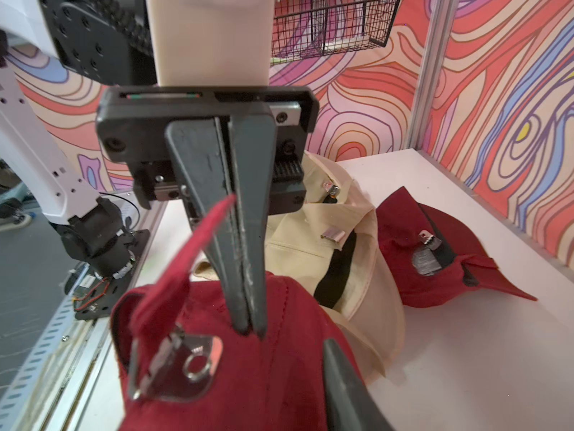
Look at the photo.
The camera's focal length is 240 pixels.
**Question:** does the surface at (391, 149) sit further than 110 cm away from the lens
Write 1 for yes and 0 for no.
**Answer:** 0

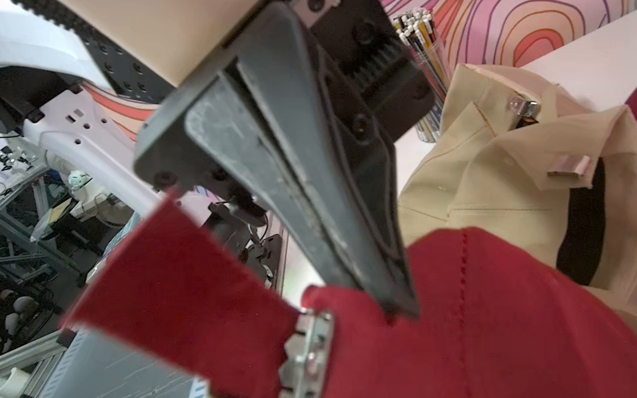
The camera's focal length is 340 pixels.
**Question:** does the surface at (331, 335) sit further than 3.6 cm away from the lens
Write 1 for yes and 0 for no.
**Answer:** 1

